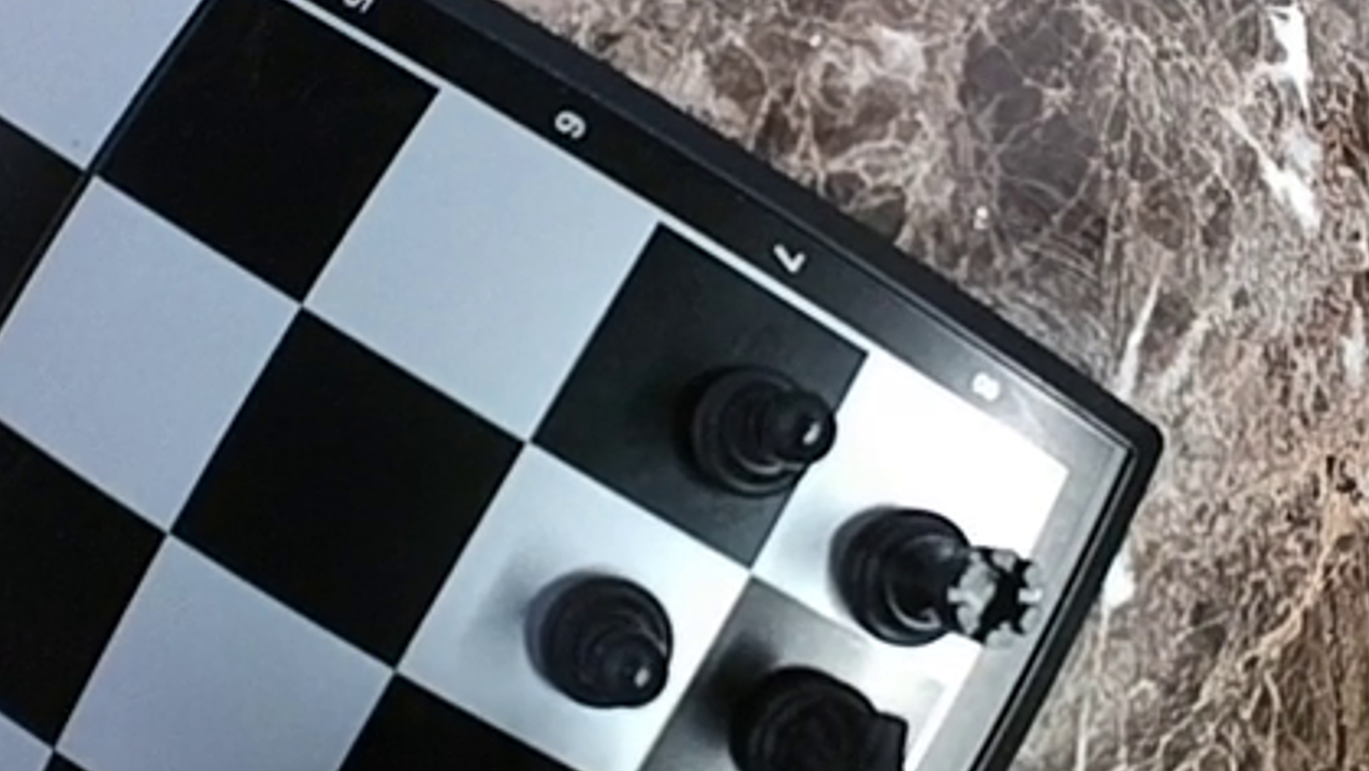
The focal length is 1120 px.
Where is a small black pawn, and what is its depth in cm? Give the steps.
Location: (766, 429)
Edges: (687, 432), (834, 432)
Apparent size = 834 - 687 = 147 px
True size ~ 1.8 cm
Distance = focal length * true size / apparent size = 1120 * 1.8 / 147 = 13.7 cm
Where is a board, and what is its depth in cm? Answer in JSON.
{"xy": [161, 315], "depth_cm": 12.6}
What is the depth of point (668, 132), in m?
0.139
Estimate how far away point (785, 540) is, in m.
0.137
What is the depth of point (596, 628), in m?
0.127
